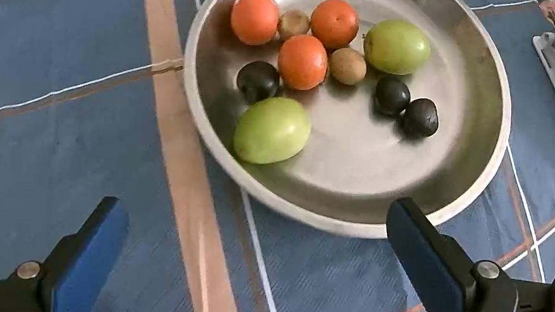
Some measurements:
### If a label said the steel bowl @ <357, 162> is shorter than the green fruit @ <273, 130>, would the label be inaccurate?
Yes

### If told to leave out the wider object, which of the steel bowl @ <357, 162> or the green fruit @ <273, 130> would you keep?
The green fruit

